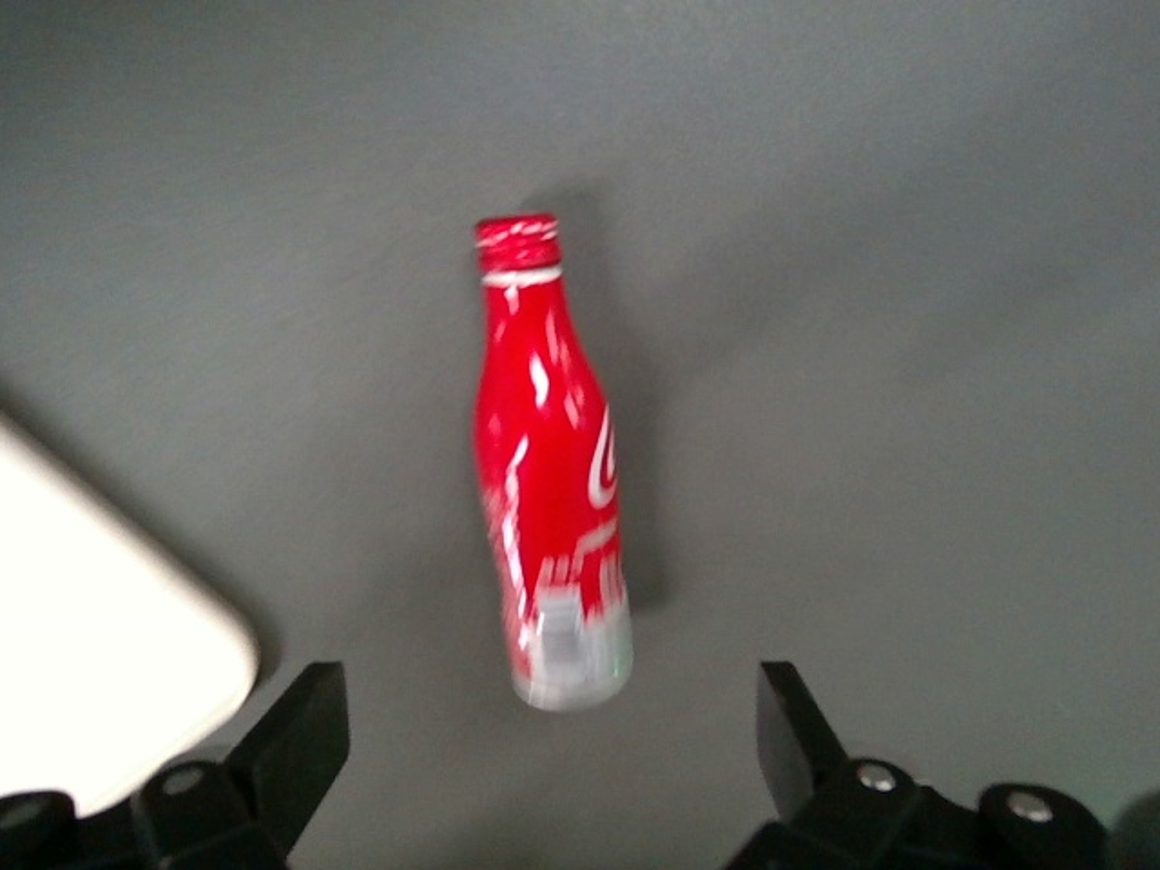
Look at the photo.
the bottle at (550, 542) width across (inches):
1.9
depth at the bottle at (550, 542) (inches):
9.7
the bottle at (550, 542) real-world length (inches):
7.3
